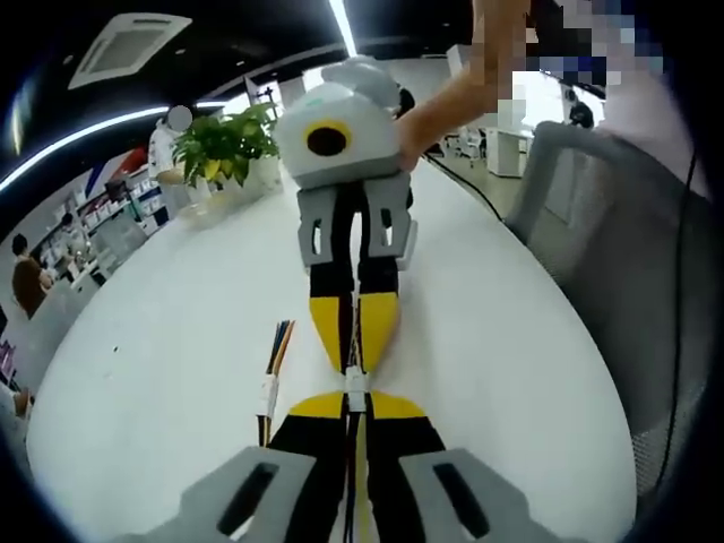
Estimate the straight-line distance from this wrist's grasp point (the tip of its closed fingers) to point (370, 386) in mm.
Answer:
36

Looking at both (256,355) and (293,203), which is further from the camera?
(293,203)

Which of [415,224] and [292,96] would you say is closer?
[415,224]

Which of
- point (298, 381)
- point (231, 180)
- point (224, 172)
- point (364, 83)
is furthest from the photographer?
point (231, 180)

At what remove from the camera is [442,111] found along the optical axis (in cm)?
19.5

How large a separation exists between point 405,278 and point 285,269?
0.488 feet

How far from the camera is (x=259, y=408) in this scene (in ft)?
0.48

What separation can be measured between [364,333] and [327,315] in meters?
0.03

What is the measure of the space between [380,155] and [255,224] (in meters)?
0.40

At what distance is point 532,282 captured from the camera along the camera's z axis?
0.19 meters

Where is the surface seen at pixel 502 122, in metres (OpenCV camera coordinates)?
(2.889, -3.180, 3.336)

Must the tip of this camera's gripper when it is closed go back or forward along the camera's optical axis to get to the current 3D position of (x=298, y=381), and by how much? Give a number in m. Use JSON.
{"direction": "forward", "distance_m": 0.038}

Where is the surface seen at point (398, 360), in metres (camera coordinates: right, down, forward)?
(0.029, 0.057, 0.164)

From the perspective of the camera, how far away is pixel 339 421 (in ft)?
0.25

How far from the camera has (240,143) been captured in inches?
20.30

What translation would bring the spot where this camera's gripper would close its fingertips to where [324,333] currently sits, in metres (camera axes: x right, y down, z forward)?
(-0.019, -0.018, 0.020)

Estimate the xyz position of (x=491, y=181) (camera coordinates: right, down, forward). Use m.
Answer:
(1.926, -1.446, 2.860)

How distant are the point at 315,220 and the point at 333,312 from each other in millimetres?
66

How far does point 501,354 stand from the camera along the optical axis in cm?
14.6

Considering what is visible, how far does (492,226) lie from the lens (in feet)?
0.95

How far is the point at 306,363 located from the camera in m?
0.17

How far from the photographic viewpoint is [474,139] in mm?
3566

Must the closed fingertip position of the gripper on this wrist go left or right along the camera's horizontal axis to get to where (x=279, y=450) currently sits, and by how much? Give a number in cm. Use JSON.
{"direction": "left", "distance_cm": 2.2}

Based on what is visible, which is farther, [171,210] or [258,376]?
[171,210]

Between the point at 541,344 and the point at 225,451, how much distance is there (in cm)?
24.9

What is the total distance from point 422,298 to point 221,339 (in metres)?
0.20

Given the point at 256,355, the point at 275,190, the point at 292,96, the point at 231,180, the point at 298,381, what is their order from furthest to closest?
the point at 292,96, the point at 275,190, the point at 231,180, the point at 256,355, the point at 298,381
